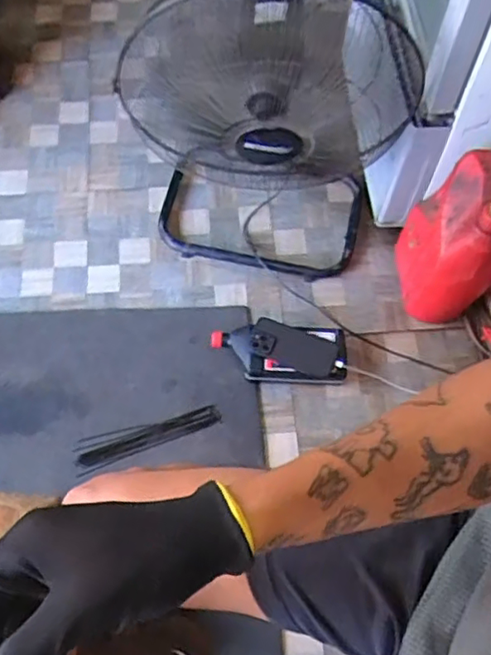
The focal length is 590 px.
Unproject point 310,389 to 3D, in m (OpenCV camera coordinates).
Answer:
(0.127, 0.125, 1.142)

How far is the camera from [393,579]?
1.562 feet

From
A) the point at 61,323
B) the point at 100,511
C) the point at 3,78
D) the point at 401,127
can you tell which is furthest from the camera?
the point at 3,78

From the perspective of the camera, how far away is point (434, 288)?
109.7 cm

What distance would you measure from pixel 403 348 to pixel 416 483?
2.950 feet

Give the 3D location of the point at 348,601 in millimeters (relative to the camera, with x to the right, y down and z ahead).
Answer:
(92, 245, 495)

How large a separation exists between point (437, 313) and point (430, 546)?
0.751 m

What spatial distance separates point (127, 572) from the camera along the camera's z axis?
26.6cm

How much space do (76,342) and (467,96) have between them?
32.37 inches

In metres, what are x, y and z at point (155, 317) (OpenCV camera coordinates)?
(-0.185, -0.014, 1.219)

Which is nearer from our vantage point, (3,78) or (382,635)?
(382,635)

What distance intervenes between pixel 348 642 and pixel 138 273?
91.7cm

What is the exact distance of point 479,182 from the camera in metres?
0.988

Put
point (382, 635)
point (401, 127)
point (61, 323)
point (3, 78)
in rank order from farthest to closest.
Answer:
point (3, 78), point (61, 323), point (401, 127), point (382, 635)

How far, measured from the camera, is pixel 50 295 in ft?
4.111

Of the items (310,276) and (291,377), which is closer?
(291,377)

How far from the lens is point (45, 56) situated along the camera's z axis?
1.526 m

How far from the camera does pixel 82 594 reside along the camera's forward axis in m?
0.261

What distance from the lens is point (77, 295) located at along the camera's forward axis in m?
1.254

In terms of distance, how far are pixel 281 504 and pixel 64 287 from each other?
3.450ft

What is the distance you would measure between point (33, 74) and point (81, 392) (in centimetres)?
75.8

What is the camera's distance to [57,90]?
1458 mm

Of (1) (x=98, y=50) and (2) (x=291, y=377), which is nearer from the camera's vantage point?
(2) (x=291, y=377)
